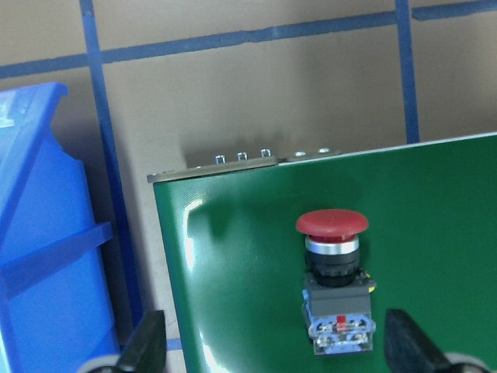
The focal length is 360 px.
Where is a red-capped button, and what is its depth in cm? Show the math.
Pixel: (331, 224)
Edge pixels: (296, 225), (368, 225)
Apparent size = 368 - 296 = 72 px
Actual size: about 4.3 cm
Depth = focal length * actual size / apparent size = 360 * 4.3 / 72 = 21.5 cm
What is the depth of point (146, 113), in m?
0.285
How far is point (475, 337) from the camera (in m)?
0.230
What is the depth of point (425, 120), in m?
0.283
